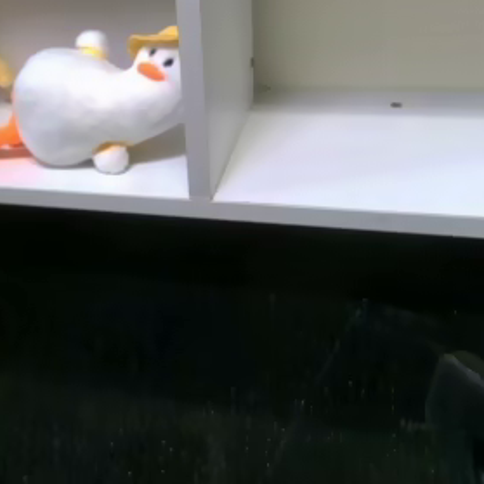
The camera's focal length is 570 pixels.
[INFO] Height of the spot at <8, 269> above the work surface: 0.000 meters
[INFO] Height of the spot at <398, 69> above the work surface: 0.098 meters
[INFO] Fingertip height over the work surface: 0.177 meters
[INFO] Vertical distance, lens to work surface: 0.250 meters
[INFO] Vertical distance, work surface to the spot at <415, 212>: 0.085 meters
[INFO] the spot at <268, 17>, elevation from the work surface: 0.142 meters
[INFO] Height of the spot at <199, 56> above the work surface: 0.169 meters
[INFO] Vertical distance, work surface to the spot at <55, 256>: 0.000 meters
